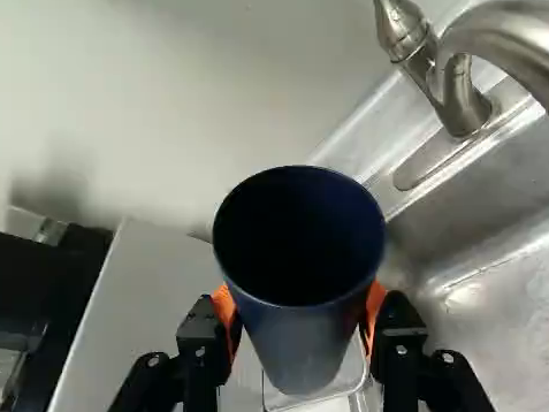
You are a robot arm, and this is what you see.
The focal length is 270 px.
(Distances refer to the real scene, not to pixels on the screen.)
Q: Please determine how far apart the spot at <298, 410> and the spot at <482, 184> are.
A: 444 mm
Q: How far away does the running faucet at <548, 55> sit from the point where this was shot?
A: 137 mm
Q: How far is the spot at <251, 81> from me, looking through this camera?
A: 435 mm
Q: Please tell me the depth of the spot at <28, 238> as seen from the camera.
A: 443 mm
Q: Verify: the spot at <70, 146> has smaller depth from the camera than the spot at <159, 30>.
A: nope
Q: i need the depth for the spot at <482, 184>
A: 372 mm
Q: What's the camera depth reading for the spot at <298, 410>?
A: 409 mm
